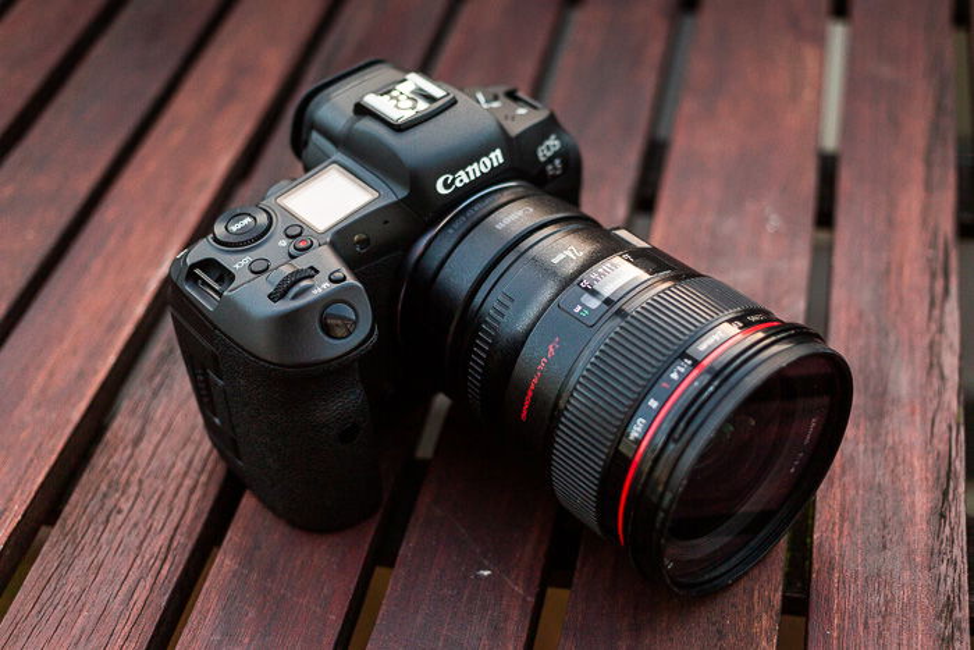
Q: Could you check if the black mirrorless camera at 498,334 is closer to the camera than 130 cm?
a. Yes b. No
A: a.
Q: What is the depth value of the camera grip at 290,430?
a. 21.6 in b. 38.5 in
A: a.
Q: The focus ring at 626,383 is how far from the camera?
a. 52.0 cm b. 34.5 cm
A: a.
